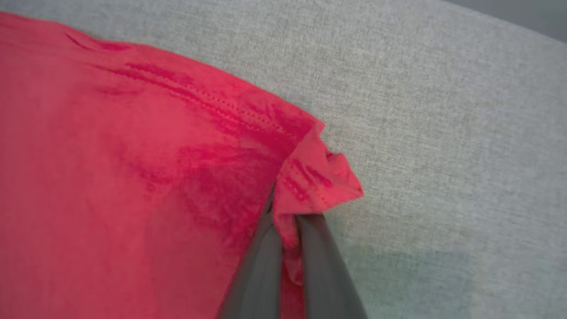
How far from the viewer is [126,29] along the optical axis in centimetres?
8.6

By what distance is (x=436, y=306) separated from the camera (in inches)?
3.50

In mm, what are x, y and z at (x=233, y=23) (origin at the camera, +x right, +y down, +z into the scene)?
(-20, -55, 87)

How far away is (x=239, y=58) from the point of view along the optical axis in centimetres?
8.8

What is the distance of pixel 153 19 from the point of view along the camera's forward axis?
8.6 centimetres

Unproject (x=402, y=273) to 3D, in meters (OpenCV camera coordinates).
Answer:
(0.049, 0.048, 0.088)

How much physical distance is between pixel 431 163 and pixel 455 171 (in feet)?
0.036

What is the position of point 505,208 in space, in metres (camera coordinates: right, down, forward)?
(0.093, 0.021, 0.087)

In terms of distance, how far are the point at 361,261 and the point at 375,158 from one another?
42mm

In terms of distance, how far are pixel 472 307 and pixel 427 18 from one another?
0.410 ft

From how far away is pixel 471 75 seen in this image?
85 mm

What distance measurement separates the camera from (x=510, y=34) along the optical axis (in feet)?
0.286

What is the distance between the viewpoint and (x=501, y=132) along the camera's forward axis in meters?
0.085

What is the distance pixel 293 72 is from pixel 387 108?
4.0 centimetres

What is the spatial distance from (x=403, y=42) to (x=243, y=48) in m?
0.064

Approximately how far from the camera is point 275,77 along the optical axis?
0.087 m

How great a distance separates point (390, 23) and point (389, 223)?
0.263ft

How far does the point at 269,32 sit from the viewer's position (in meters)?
0.087
